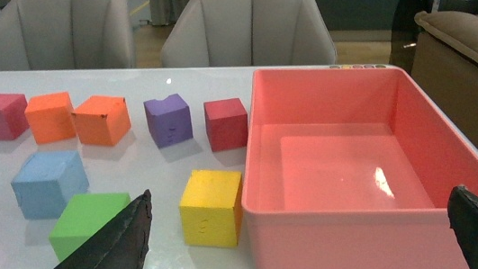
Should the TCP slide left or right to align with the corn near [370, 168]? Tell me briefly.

I can't see the corn here.

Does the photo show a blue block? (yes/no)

Yes

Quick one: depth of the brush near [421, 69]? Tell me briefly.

I'd need a view that shows the brush, and this one doesn't.

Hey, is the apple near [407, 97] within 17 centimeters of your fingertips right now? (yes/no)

I can't answer that: there isn't an apple in the photo.

